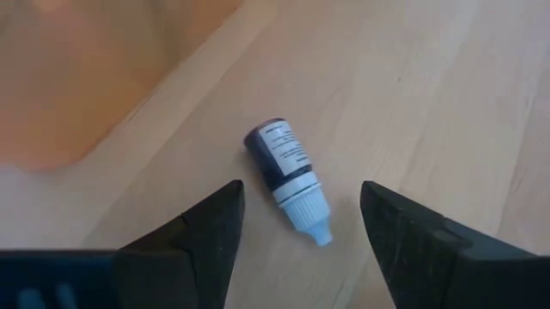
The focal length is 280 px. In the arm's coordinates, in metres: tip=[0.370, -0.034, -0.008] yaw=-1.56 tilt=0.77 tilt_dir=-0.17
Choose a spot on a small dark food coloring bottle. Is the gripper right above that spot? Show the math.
Small dark food coloring bottle: at (288, 175)
Going straight down, the gripper lands at: (302, 201)
Error right in the picture ≈ -0.009 m
Error up in the picture ≈ 0.006 m
Picture right, in the arm's axes = (cos(yaw), sin(yaw)) = (cos(-1.56), sin(-1.56)) = (0.011, -1.000)
Picture up, in the arm's axes = (-sin(yaw), cos(yaw)) = (1.000, 0.011)
Move = error right * picture right + error up * picture up = -0.009 * (0.011, -1.000) + 0.006 * (1.000, 0.011) = (0.006, 0.009) m
Target = tip + move = (0.370, -0.034) + (0.006, 0.009) = (0.376, -0.025) m
Length of the move = sqrt(0.006^2 + 0.009^2) = 0.011 m
Lined up (within 0.02 m)? 0.011 < 0.02, so yes
